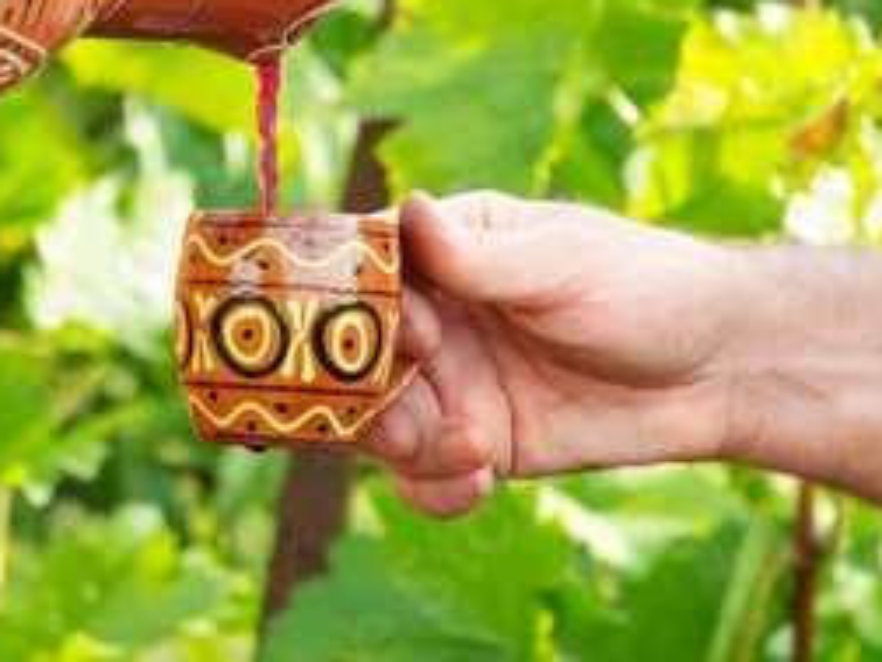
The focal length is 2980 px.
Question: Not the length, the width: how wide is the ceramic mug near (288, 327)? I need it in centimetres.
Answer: Around 7.6 centimetres

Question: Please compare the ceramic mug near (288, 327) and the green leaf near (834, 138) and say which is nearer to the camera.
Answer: The ceramic mug

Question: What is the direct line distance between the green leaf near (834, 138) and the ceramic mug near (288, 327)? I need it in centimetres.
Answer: Around 31.2 centimetres

